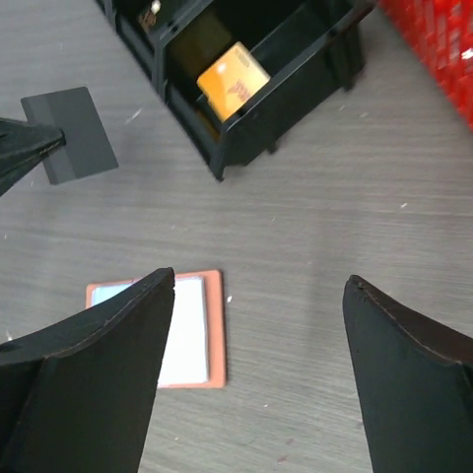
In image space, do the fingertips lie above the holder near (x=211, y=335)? Yes.
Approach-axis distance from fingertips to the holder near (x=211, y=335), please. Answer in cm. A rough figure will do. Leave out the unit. 7
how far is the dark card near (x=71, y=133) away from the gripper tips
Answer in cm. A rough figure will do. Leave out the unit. 25
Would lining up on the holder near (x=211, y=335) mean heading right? No.
